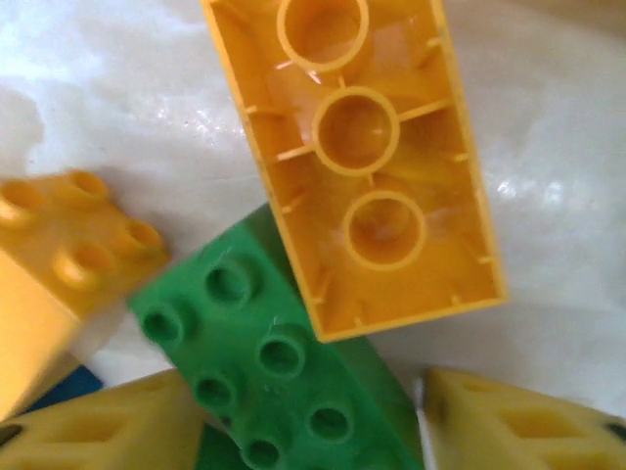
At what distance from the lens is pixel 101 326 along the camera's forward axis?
3.17 inches

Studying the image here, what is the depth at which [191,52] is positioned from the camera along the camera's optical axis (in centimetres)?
7.9

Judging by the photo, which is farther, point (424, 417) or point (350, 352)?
point (424, 417)

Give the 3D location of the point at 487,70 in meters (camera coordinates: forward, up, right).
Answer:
(0.071, 0.031, 0.033)

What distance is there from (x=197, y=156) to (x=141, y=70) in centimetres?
2.1

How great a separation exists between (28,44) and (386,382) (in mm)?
108

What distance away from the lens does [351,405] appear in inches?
2.80

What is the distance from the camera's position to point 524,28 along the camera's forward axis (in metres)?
0.07

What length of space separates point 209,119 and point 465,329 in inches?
2.86

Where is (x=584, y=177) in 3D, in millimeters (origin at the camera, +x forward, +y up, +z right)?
(74, 12, 53)

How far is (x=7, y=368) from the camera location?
6.8 cm

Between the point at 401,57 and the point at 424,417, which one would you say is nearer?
the point at 401,57

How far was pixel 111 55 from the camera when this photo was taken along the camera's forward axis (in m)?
0.08

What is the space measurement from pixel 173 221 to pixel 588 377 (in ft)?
0.33

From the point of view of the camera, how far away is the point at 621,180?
0.07 m

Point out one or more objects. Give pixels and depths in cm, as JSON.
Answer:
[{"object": "upside-down yellow-orange brick", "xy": [357, 147], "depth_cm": 7.2}, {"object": "green brick", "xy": [265, 357], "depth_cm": 6.9}]

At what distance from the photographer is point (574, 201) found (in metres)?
0.07
